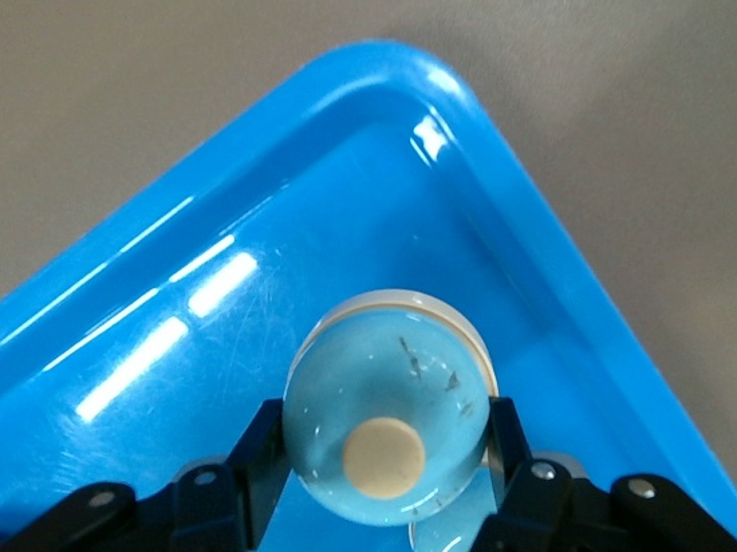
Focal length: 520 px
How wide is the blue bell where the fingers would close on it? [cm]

5.4 cm.

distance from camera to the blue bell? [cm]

12.4 cm.

